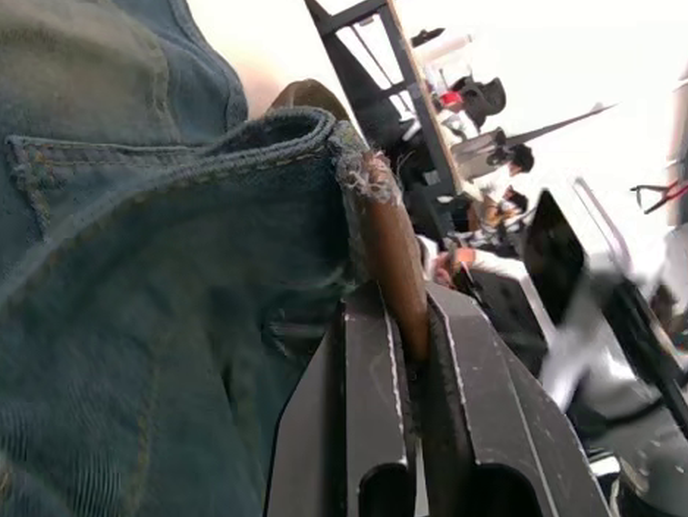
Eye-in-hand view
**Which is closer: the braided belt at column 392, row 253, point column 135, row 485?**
braided belt at column 392, row 253

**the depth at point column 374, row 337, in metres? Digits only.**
0.08

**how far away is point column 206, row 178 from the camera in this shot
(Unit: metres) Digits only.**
0.10

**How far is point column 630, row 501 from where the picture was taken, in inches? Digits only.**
12

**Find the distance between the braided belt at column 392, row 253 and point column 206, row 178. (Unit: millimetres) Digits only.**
38

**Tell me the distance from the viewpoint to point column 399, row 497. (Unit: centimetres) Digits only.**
6

